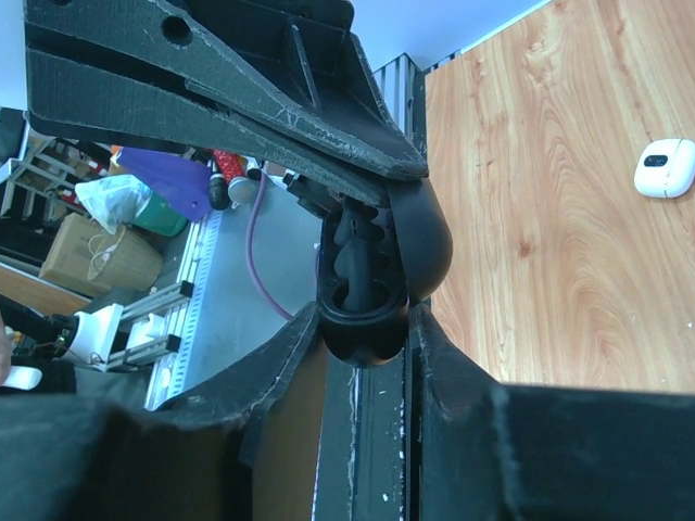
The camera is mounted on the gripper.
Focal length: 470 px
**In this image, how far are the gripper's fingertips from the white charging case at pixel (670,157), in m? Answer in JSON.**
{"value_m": 0.367}

